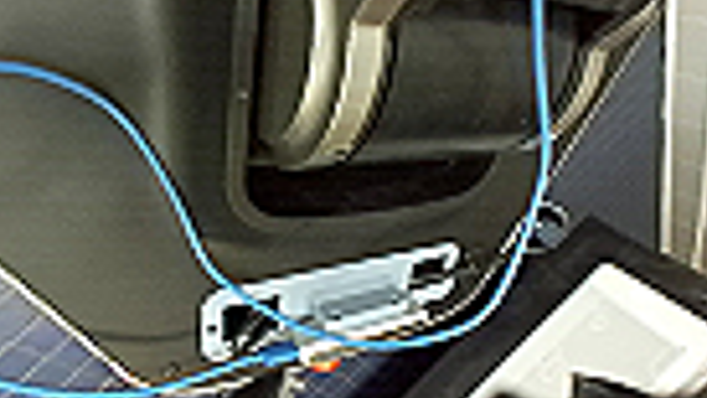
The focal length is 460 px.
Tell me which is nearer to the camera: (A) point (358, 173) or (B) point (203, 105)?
(B) point (203, 105)

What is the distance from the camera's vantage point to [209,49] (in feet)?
0.717

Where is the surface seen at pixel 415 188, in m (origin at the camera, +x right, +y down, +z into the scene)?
(0.045, -0.007, 0.341)

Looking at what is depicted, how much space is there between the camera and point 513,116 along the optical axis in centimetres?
24.5

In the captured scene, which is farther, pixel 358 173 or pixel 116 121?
pixel 358 173

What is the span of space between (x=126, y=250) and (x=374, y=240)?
6.73 inches

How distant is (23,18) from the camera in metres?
0.192

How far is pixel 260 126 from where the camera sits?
0.230 meters

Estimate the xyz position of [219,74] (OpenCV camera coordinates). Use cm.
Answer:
(-6.4, -5.9, 22.1)

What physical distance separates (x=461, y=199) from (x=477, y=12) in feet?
0.545

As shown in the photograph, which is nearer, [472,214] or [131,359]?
[131,359]

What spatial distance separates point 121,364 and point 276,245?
0.375 ft

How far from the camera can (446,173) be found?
36.5cm

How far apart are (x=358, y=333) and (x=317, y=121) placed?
0.604 ft

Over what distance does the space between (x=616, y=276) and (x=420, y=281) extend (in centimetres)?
65.6

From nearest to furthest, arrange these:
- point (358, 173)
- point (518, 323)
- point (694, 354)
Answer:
point (358, 173), point (694, 354), point (518, 323)

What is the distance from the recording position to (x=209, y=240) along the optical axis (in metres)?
0.269

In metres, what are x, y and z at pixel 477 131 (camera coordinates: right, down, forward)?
(0.064, -0.034, 0.241)

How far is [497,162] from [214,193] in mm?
245

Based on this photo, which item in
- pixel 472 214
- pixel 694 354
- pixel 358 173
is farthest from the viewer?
pixel 694 354

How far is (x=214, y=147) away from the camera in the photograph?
23.9 cm

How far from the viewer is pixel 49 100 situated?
0.673 feet

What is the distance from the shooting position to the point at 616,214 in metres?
1.436
